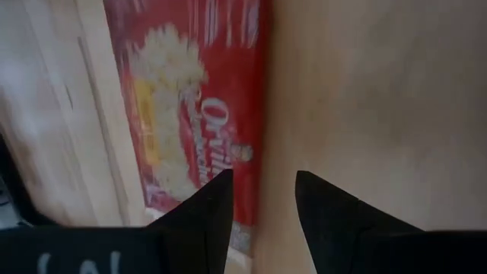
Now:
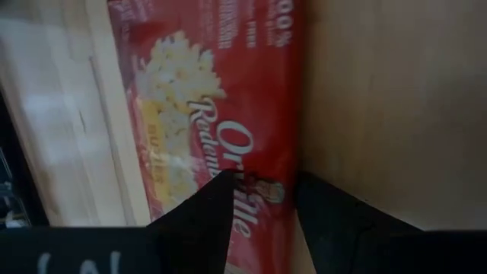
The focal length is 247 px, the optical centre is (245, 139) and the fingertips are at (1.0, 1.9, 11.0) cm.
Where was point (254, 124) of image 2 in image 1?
[230, 102]
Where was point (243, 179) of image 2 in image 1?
[221, 144]
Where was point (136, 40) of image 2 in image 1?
[130, 27]
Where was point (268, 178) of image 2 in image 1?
[240, 142]
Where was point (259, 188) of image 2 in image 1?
[234, 151]
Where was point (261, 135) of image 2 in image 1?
[235, 109]
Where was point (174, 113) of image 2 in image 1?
[166, 91]
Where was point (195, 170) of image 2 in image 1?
[182, 138]
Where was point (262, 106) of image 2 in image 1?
[237, 90]
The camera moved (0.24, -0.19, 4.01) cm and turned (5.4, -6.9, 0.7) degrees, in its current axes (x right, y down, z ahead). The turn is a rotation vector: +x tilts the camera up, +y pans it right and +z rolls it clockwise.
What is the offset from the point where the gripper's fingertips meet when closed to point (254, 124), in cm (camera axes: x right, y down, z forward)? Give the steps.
Same point in image 1: (230, 102)
Lens distortion: small
Corrected for the turn = (230, 102) rotated by (-5.4, 6.9, -0.7) degrees = (259, 126)
Shift in x = 259 − 254 = 5 px, too small to triangulate
Estimated depth ≈ 9.8 cm
Right of the camera = (x − centre x) × depth ÷ focal length = (254 − 245) × 9.8 ÷ 247 = 0.4 cm
Down from the camera = (y − centre y) × depth ÷ focal length = (124 − 139) × 9.8 ÷ 247 = -0.6 cm
Offset = (right, down, depth) − fingertips = (0.4, -0.6, 9.8) − (1.0, 1.9, 11.0) = (-0.6, -2.5, -1.2) cm
Between the fingers? no
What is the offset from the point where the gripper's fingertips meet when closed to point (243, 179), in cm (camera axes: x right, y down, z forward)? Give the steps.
Same point in image 1: (221, 144)
Lens distortion: small, but the parallax is too slight for a reliable depth
Estimated depth ≈ 10.8 cm
Right of the camera = (x − centre x) × depth ÷ focal length = (243 − 245) × 10.8 ÷ 247 = -0.1 cm
Down from the camera = (y − centre y) × depth ÷ focal length = (179 − 139) × 10.8 ÷ 247 = 1.7 cm
Offset = (right, down, depth) − fingertips = (-0.1, 1.7, 10.8) − (1.0, 1.9, 11.0) = (-1.1, -0.2, -0.2) cm
Between the fingers? yes
